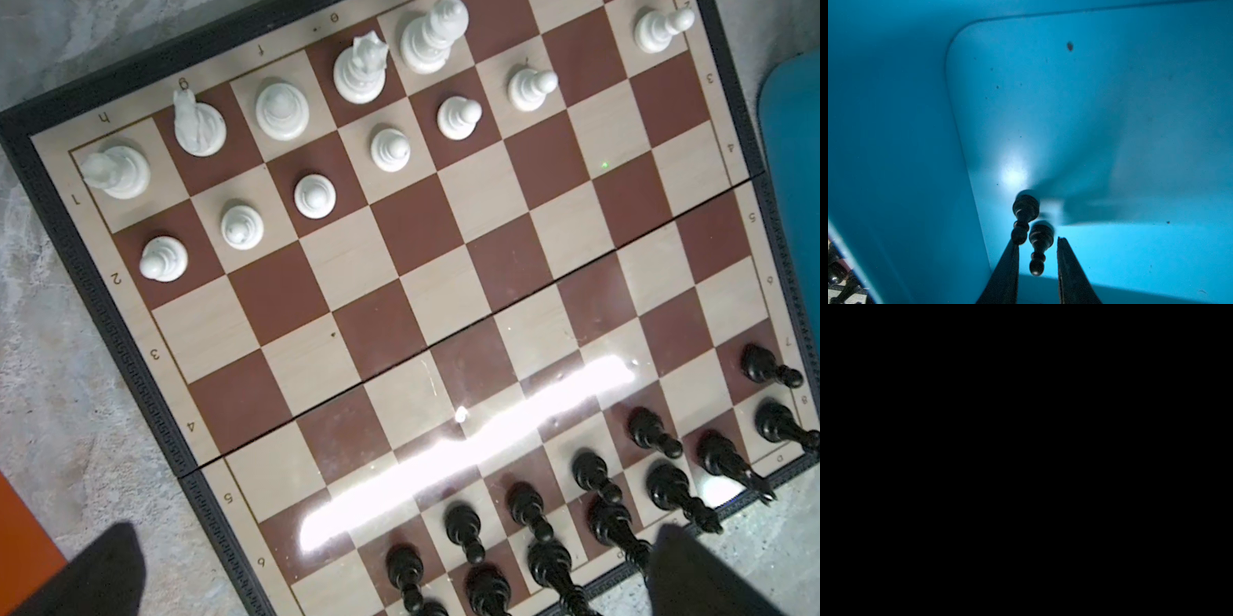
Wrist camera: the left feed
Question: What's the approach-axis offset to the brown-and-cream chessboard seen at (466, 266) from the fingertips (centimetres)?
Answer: 13.6 centimetres

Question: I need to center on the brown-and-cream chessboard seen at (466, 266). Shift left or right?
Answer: Right

